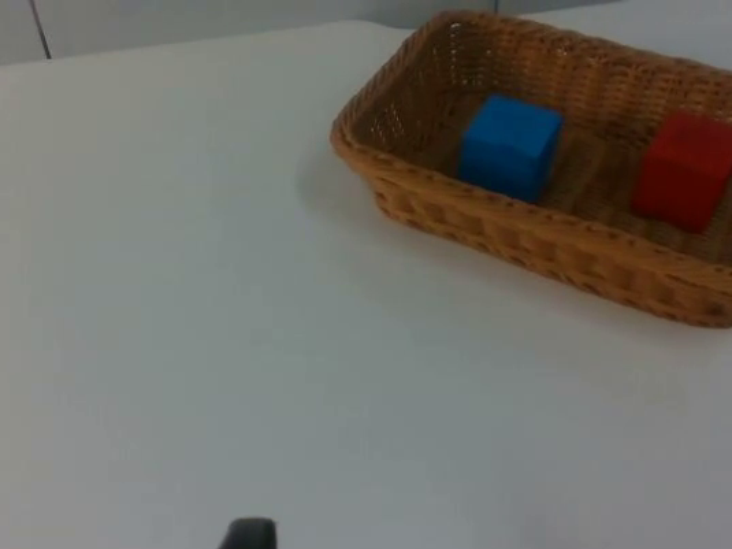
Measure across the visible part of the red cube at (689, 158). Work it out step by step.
True size ≈ 6.6 cm
Endpoints: (668, 221), (704, 118)
Size in the image = √((704 − 668)² + (221 − 118)²) = 109 px
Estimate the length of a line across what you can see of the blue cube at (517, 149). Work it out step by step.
True size ≈ 5.8 cm
Endpoints: (466, 135), (551, 159)
Size in the image = √((551 − 466)² + (159 − 135)²) = 88 px
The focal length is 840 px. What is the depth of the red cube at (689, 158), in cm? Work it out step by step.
Distance from the camera = focal length × true size / size in the image = 840 × 6.6 / 109 = 50.9 cm
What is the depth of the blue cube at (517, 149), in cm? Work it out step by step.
Distance from the camera = focal length × true size / size in the image = 840 × 5.8 / 88 = 55.4 cm
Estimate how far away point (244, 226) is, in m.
0.58
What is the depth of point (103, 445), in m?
0.47
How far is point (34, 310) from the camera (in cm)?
53.4
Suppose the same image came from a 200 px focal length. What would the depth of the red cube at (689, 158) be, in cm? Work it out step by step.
Distance from the camera = focal length × true size / size in the image = 200 × 6.6 / 109 = 12.1 cm
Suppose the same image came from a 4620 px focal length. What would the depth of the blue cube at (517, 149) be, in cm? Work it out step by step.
Distance from the camera = focal length × true size / size in the image = 4620 × 5.8 / 88 = 304.5 cm
